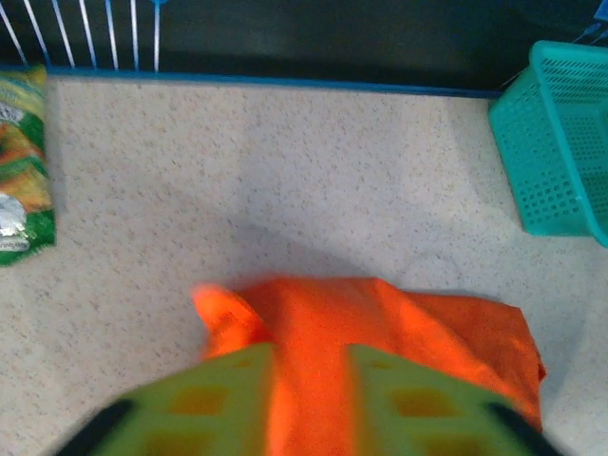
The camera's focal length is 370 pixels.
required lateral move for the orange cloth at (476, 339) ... Right
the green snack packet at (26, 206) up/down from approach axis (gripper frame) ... Down by 40 millimeters
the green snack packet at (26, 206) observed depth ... 280 millimeters
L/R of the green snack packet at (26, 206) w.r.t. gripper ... Left
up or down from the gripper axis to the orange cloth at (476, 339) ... Down
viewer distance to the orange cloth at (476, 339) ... 405 millimeters
